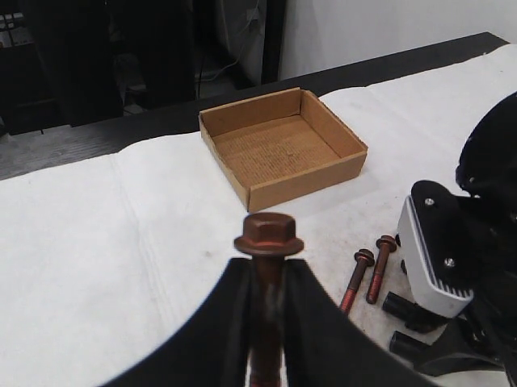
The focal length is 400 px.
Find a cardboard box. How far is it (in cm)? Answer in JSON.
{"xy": [303, 184], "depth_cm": 44.3}
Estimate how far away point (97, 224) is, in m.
0.418
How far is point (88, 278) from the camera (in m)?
0.372
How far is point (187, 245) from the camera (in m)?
0.403
